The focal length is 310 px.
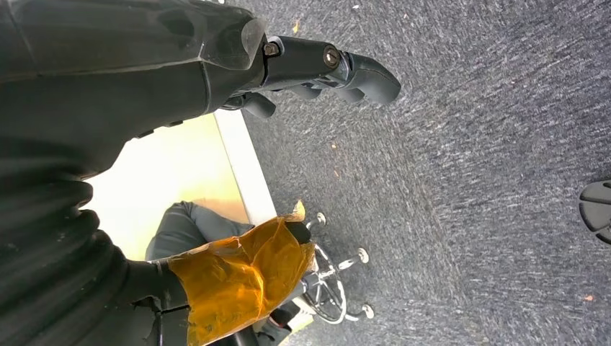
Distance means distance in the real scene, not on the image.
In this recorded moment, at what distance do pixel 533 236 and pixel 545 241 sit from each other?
16mm

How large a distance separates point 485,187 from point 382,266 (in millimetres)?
345

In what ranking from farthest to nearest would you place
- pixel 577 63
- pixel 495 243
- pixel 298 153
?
pixel 298 153
pixel 495 243
pixel 577 63

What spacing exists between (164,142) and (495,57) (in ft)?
3.520

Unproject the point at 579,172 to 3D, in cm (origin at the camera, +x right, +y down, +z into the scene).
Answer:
(35.8, -0.3, 40.3)

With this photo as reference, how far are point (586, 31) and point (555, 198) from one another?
8.42 inches

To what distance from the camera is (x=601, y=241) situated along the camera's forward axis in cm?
39.4

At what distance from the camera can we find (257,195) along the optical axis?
3.988 feet

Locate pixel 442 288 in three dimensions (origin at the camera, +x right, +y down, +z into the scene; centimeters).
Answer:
(27.9, 23.2, 63.5)

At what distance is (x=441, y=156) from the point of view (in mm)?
559

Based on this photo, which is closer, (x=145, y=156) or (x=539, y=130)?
(x=539, y=130)

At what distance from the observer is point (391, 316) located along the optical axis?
78.7cm

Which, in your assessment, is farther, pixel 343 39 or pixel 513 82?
pixel 343 39

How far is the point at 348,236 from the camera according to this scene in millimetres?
848

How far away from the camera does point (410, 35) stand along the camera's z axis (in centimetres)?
54.7

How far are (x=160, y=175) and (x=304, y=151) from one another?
22.72 inches

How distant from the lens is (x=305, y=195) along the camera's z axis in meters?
0.967

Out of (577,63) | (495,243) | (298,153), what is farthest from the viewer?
(298,153)

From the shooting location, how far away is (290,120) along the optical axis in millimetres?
938

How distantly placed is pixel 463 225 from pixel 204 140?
998 mm

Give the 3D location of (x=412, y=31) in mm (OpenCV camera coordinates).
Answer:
(186, -251, 541)

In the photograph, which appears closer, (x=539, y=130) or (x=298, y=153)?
(x=539, y=130)

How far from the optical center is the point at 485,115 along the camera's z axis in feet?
1.572
